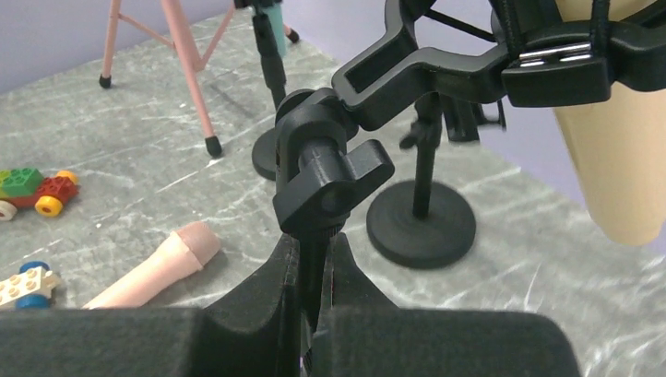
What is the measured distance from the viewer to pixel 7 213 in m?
0.51

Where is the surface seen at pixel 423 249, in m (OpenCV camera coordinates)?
(0.090, 0.060, 0.395)

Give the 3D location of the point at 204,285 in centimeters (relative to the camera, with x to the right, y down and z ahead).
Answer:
(-13.4, 10.1, 41.5)

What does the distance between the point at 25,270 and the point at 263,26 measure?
36.4 cm

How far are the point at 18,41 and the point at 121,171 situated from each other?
0.48 metres

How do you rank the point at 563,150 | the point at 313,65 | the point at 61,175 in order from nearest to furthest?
the point at 563,150 < the point at 61,175 < the point at 313,65

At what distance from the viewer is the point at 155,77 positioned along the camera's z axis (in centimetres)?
75.4

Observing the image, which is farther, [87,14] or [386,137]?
[87,14]

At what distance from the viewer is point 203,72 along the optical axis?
0.75 metres

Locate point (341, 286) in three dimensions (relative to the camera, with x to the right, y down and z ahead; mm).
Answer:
(2, 22, 89)

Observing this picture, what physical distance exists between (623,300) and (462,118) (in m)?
0.24

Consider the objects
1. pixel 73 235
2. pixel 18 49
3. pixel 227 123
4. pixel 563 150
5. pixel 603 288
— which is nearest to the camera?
pixel 603 288

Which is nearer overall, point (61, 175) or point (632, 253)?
point (632, 253)

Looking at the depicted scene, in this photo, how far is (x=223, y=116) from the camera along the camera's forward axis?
0.63 m

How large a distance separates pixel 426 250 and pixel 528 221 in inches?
4.76

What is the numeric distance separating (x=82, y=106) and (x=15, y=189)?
10.38 inches

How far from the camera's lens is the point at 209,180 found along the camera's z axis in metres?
0.53

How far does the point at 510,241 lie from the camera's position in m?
0.41

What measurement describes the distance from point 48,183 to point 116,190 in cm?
8.2

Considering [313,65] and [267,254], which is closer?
[267,254]

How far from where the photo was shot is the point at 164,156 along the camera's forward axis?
0.58 m

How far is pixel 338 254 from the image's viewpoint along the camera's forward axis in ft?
0.37

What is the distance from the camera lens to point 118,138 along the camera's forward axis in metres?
0.62
